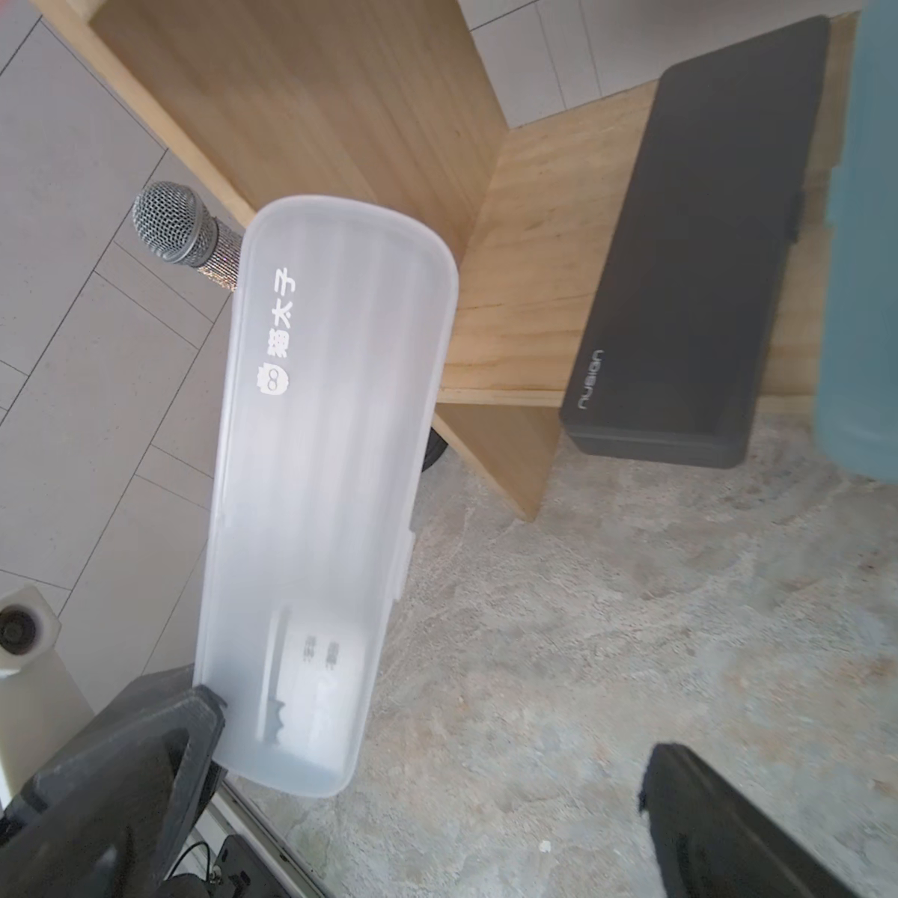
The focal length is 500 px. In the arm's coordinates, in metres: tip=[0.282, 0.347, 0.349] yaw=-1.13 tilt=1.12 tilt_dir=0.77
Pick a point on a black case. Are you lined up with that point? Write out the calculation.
Black case: pixel (661, 391)
Going straight down, the gripper lands at: (691, 800)
Error right in the image ≈ 0.059 m (measured in the arm's xy plane; from this camera angle, the point appears left of the landing spot)
Error up in the image ≈ 0.125 m
Image right, in the arm's axes = (cos(yaw), sin(yaw)) = (cos(-1.13), sin(-1.13)) = (0.427, -0.904)
Image up, in the arm's axes = (-sin(yaw), cos(yaw)) = (0.904, 0.427)
Move = error right * image right + error up * image up = 0.059 * (0.427, -0.904) + 0.125 * (0.904, 0.427) = (0.138, 0.000) m
Goal = tip + move = (0.282, 0.347) + (0.138, 0.000) = (0.420, 0.347) m
Length of the move = sqrt(0.138^2 + 0.000^2) = 0.138 m
Lined up (within 0.02 m)? 0.138 >= 0.02, so no
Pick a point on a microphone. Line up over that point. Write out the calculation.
Microphone: pixel (173, 219)
Going straight down, the gripper lands at: (691, 800)
Error right in the image ≈ -0.188 m
Error up in the image ≈ 0.313 m
Image right, in the arm's axes = (cos(yaw), sin(yaw)) = (cos(-1.13), sin(-1.13)) = (0.427, -0.904)
Image up, in the arm's axes = (-sin(yaw), cos(yaw)) = (0.904, 0.427)
Move = error right * image right + error up * image up = -0.188 * (0.427, -0.904) + 0.313 * (0.904, 0.427) = (0.203, 0.304) m
Goal = tip + move = (0.282, 0.347) + (0.203, 0.304) = (0.485, 0.651) m
Length of the move = sqrt(0.203^2 + 0.304^2) = 0.366 m
Already lined up (within 0.02 m)? 0.366 >= 0.02, so no
